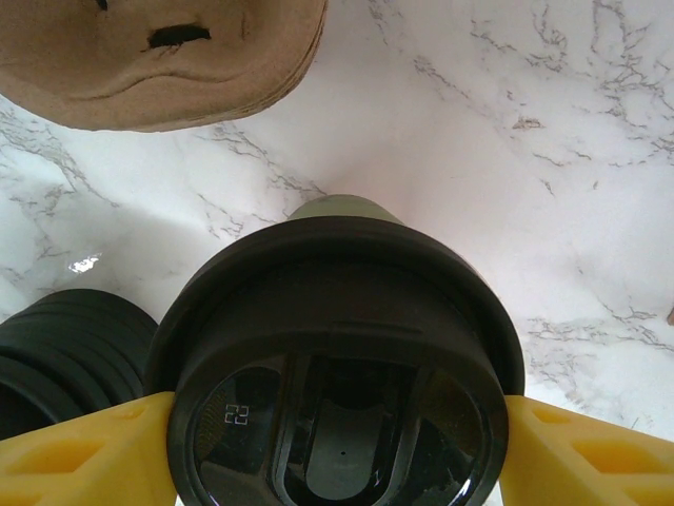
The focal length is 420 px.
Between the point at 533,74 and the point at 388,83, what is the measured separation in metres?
0.068

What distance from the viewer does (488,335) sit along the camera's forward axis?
0.092 meters

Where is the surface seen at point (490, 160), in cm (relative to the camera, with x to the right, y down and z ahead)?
(7.6, -4.7, 20.4)

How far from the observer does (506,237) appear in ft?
0.710

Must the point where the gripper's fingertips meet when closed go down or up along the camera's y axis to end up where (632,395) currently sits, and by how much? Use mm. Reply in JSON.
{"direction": "down", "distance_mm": 49}

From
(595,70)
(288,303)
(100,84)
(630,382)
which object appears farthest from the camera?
(630,382)

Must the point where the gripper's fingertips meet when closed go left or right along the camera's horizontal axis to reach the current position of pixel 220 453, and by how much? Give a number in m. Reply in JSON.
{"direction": "left", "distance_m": 0.023}

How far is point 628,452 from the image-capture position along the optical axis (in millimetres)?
69

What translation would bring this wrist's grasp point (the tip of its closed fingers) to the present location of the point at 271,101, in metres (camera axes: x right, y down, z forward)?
(-0.022, -0.088, 0.045)

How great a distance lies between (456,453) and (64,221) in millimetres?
213

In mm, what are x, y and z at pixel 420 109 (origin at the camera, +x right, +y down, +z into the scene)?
(40, -69, 195)

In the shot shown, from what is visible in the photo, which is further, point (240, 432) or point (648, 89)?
point (648, 89)

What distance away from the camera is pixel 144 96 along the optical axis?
11.8 centimetres

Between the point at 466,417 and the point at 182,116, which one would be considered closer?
the point at 466,417

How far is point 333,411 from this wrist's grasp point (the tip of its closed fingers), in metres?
0.016

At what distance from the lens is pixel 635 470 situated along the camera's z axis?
0.068 metres

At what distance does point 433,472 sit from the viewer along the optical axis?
0.280 ft

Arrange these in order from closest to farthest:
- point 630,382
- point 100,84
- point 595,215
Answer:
point 100,84, point 595,215, point 630,382

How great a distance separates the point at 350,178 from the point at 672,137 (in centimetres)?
15.9

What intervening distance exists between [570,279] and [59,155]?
10.63 inches

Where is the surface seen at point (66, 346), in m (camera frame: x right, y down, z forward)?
(-0.113, 0.038, 0.172)

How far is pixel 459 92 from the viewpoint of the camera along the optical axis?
0.193 metres

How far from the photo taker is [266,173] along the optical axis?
203mm

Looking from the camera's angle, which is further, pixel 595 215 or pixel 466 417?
pixel 595 215

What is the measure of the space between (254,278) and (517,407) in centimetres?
5.9

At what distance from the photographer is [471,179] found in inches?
8.12

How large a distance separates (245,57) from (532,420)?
0.394 ft
